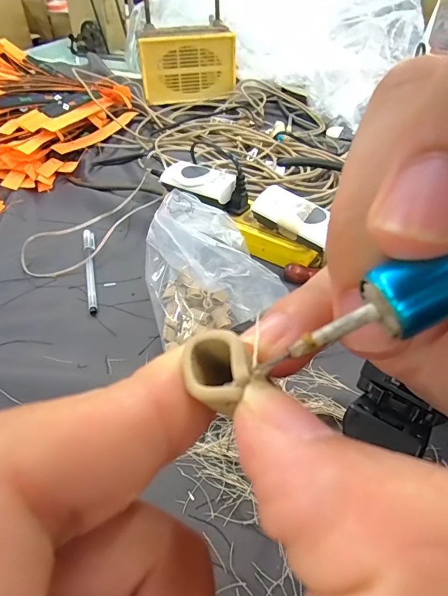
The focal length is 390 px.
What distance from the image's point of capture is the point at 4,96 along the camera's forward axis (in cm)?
58.5

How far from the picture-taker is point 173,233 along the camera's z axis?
30.0 centimetres

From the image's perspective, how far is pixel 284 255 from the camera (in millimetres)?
422

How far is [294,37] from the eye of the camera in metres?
0.891

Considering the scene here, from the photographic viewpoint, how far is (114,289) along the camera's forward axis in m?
0.409

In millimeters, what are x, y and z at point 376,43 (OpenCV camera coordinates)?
(272, -455, 705)

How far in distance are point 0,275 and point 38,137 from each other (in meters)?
0.265

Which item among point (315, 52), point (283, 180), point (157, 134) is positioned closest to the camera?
point (283, 180)

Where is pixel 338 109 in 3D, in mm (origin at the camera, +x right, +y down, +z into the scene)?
(204, -337, 704)

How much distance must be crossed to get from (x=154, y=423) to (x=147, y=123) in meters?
0.770

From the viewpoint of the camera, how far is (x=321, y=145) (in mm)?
659

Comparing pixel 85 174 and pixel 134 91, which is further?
pixel 134 91

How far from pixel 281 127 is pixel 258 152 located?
0.104m

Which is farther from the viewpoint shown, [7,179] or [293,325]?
[7,179]

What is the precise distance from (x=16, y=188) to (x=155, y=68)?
36.1 centimetres

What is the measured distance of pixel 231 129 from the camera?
2.186ft

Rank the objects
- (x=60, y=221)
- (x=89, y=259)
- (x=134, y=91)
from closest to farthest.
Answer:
(x=89, y=259) → (x=60, y=221) → (x=134, y=91)

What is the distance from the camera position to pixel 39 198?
0.549 m

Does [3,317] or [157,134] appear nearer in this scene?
[3,317]

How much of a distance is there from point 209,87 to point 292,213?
50.1cm

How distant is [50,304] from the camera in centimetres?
39.4

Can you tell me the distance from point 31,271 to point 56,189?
0.626 ft

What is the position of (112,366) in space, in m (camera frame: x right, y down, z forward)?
(-0.097, 0.060, 0.339)
